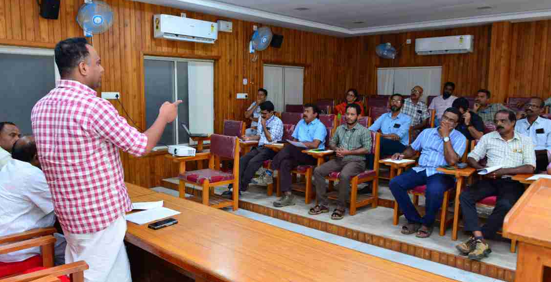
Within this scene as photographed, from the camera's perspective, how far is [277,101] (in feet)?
27.8

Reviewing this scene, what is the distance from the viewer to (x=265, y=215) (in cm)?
462

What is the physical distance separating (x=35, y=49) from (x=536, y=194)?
5301mm

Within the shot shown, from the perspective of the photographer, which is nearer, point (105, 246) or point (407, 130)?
point (105, 246)

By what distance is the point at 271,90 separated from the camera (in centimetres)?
826

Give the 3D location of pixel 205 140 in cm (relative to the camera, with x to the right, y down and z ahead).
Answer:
(-114, -1, 687)

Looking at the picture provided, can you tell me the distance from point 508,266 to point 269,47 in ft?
18.8

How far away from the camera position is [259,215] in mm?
4631

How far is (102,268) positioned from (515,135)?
3441 millimetres

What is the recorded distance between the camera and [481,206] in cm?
357

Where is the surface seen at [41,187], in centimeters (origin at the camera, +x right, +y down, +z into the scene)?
(-115, 23, 207)

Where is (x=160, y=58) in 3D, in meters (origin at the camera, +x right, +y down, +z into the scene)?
(-1.71, -1.23, 6.30)

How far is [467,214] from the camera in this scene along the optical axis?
3.44 meters

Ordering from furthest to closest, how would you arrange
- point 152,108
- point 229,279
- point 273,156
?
1. point 152,108
2. point 273,156
3. point 229,279

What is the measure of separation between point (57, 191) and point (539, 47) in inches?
316

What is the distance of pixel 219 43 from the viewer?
6.92 m

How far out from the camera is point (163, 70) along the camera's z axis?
21.1 feet

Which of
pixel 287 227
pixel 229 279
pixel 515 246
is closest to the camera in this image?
pixel 229 279

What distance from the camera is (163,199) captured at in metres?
2.69

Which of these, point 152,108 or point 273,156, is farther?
point 152,108

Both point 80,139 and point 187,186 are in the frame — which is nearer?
point 80,139

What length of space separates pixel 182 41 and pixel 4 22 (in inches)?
92.5

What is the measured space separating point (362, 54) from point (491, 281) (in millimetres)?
7108
